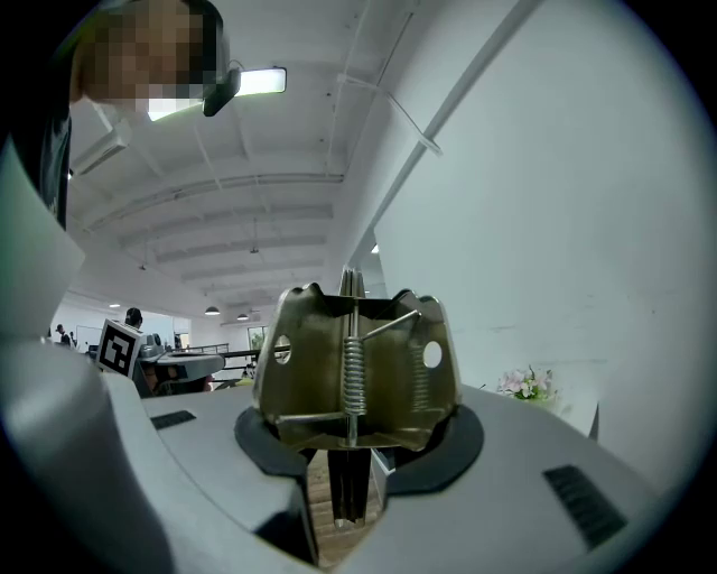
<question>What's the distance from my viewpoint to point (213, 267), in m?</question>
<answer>approx. 4.66 metres</answer>
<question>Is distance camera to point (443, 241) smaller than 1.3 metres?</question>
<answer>yes</answer>
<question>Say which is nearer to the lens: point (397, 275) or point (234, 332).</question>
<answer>point (397, 275)</answer>
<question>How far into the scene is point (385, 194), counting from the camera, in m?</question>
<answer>approx. 1.30 metres</answer>
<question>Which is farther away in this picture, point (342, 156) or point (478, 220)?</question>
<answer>point (342, 156)</answer>
